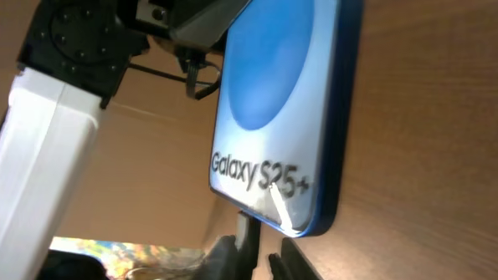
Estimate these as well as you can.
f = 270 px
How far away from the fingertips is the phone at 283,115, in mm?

48mm away.

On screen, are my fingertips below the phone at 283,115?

Yes.

